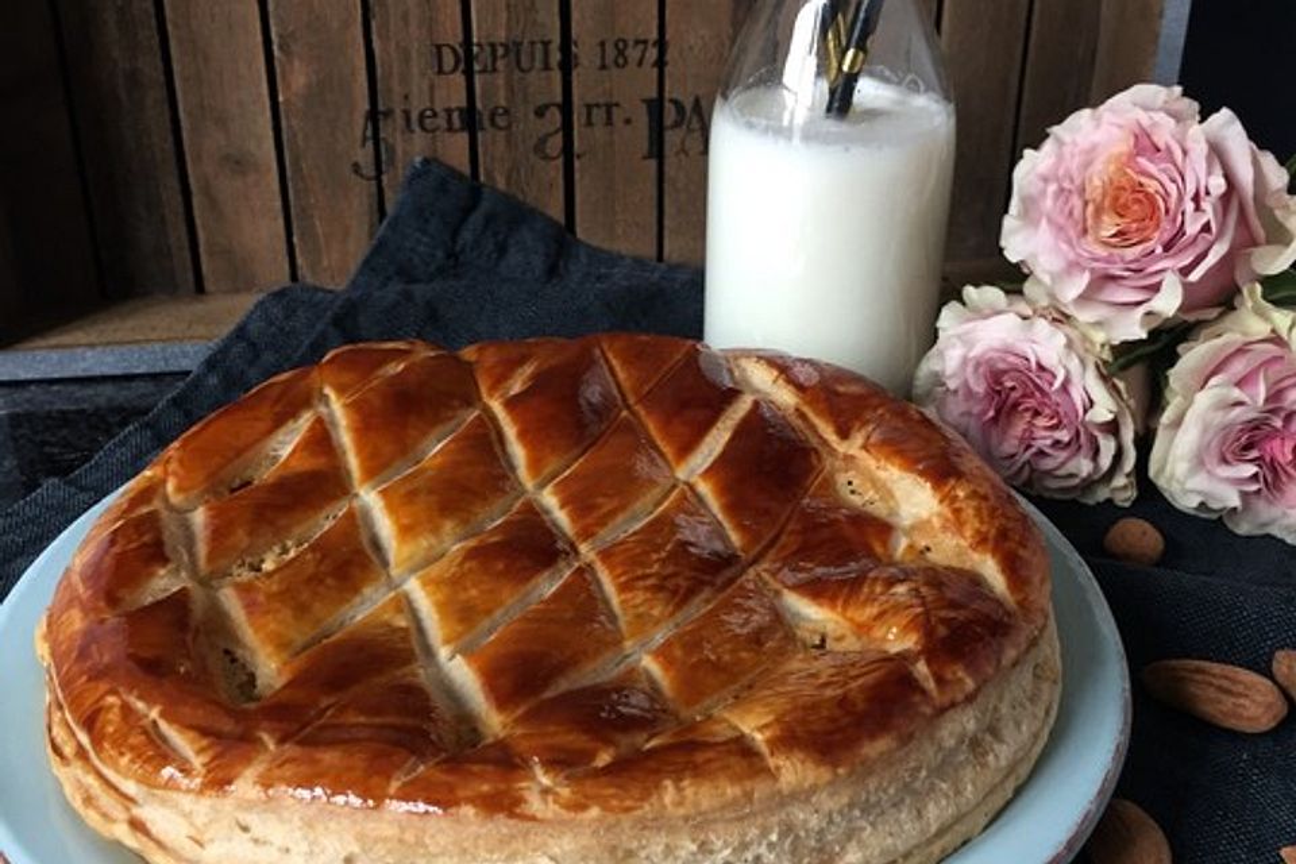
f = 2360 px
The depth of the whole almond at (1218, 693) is 39 cm.
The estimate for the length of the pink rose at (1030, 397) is 5 cm.
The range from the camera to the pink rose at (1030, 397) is 44 cm.
